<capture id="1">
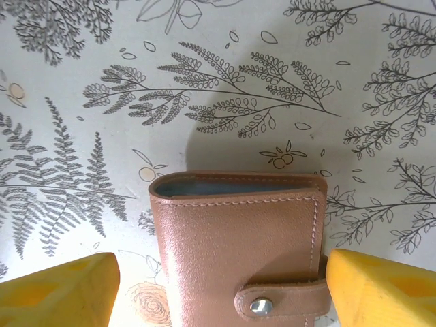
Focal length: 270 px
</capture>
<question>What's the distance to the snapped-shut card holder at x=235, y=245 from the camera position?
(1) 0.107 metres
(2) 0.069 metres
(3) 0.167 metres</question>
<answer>1</answer>
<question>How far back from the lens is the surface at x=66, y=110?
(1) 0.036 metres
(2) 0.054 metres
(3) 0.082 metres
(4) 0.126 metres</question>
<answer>4</answer>
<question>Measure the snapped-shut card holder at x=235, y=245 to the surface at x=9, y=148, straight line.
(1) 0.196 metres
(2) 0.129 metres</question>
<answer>2</answer>
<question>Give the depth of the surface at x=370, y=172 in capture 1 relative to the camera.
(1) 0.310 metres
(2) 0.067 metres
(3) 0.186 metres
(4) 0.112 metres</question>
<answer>4</answer>
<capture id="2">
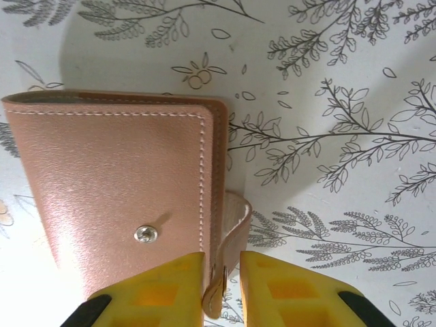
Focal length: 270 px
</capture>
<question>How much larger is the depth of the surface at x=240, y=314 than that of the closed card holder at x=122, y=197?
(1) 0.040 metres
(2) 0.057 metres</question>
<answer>2</answer>
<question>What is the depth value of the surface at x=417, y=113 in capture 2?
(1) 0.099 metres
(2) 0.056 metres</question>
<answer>1</answer>
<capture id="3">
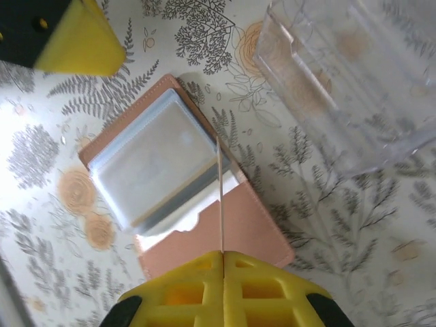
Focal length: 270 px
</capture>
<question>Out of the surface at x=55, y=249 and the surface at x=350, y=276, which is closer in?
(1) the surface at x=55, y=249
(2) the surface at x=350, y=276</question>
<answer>2</answer>
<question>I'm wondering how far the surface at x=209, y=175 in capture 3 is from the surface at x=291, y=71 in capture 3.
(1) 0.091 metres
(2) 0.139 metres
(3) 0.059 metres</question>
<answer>1</answer>
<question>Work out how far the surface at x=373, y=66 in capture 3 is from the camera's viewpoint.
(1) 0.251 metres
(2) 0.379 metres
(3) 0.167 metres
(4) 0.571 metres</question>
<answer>3</answer>
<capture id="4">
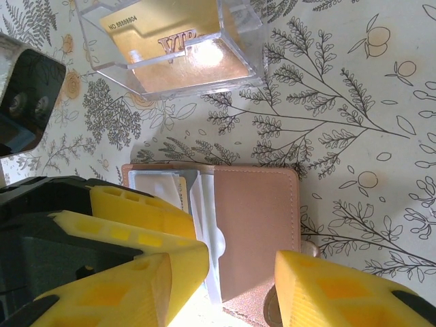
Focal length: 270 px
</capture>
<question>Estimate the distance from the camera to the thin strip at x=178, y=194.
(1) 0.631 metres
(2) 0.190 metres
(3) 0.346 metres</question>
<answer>2</answer>
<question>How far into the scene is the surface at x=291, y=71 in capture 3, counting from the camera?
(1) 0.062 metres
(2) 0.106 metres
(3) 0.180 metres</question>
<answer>3</answer>
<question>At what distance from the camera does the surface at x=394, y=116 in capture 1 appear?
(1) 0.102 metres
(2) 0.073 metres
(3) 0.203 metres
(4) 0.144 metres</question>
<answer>1</answer>
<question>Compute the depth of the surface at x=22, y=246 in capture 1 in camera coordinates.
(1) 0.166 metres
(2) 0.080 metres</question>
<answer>1</answer>
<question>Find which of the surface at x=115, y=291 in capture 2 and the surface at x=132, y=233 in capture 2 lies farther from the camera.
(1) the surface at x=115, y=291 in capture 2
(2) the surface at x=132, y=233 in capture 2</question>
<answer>2</answer>
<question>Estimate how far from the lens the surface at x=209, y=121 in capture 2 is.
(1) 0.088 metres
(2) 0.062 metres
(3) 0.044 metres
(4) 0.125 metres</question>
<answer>1</answer>
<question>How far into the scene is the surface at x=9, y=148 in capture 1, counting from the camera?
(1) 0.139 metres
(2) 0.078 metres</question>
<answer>1</answer>
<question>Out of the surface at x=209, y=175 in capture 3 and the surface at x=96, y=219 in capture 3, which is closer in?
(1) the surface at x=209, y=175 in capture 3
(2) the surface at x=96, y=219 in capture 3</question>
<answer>1</answer>
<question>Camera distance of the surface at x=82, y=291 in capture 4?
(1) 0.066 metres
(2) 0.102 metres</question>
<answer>1</answer>
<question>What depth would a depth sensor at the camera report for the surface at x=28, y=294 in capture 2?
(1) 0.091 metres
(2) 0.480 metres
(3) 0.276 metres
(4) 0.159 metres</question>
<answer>4</answer>
